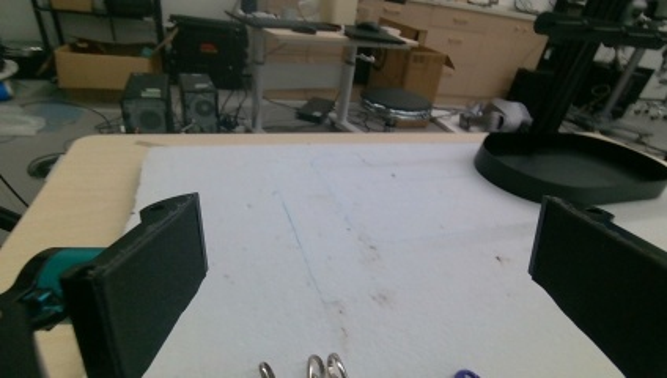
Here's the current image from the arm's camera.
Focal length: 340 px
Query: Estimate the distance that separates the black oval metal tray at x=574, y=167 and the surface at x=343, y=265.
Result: 455 millimeters
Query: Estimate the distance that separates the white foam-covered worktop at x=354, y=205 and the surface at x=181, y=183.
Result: 170 millimeters
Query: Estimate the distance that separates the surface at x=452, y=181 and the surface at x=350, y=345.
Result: 274 millimeters
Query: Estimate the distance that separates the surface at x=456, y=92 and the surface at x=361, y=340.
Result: 2960 millimeters
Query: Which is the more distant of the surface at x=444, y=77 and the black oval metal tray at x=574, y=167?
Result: the surface at x=444, y=77
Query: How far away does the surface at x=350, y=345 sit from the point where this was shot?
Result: 205 millimeters
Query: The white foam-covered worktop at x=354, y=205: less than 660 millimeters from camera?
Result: yes
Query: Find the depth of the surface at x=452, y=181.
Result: 419 millimeters
